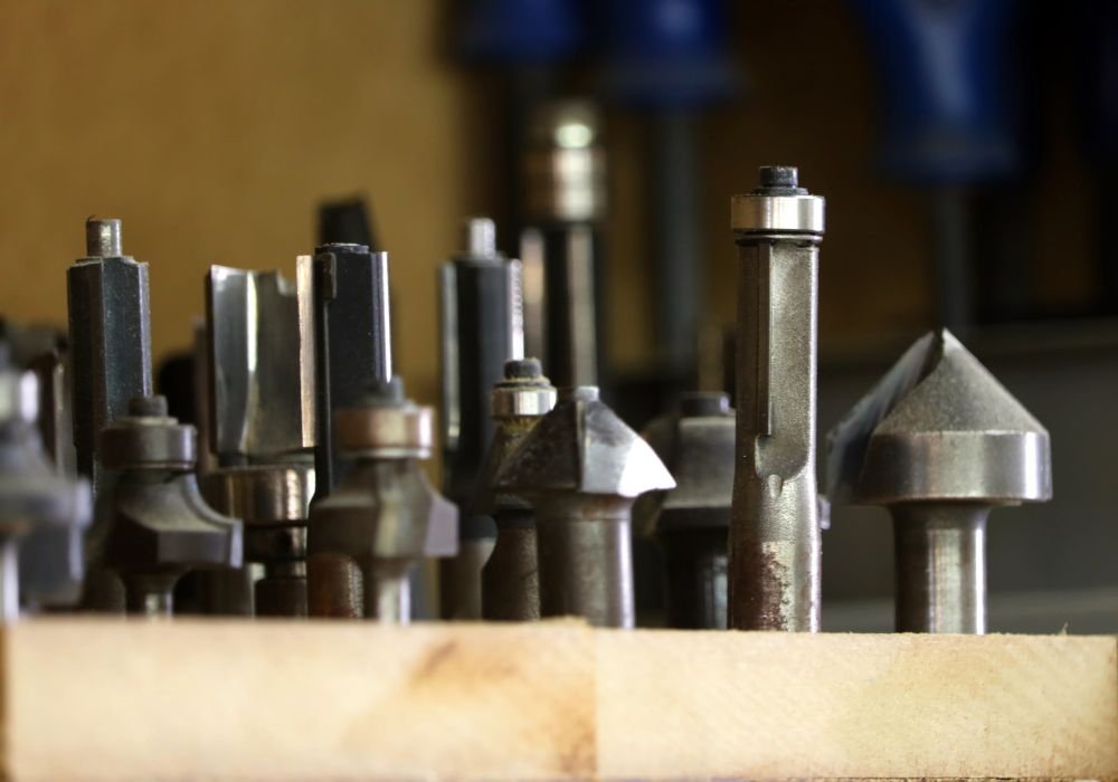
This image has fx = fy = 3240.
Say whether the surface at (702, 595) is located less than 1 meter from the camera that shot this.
Yes
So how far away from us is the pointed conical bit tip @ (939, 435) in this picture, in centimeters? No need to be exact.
Approximately 44 centimeters
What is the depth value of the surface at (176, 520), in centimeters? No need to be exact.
Approximately 41 centimeters
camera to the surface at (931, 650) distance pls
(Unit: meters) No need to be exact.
Approximately 0.43 meters
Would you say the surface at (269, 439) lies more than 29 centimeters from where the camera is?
Yes
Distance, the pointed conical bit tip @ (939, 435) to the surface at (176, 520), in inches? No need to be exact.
Approximately 4 inches
